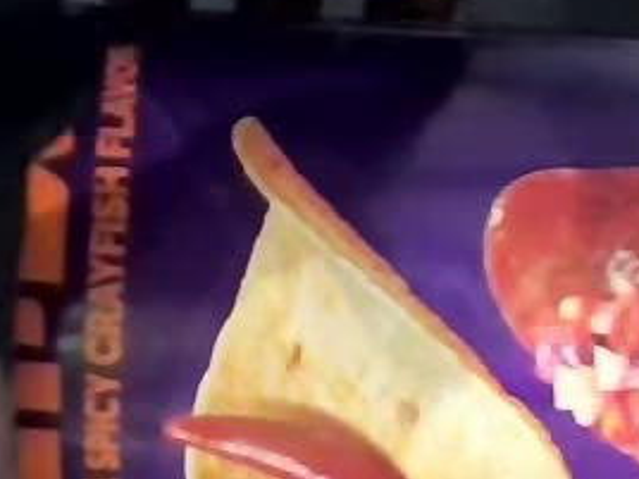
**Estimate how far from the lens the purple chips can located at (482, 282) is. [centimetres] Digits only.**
8.5

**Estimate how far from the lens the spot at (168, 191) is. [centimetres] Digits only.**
7.6

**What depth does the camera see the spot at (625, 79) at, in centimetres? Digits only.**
9.4

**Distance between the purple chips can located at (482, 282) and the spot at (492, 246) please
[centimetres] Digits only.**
0.4

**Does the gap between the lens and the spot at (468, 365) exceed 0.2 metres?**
No.

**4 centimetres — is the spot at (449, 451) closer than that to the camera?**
No.

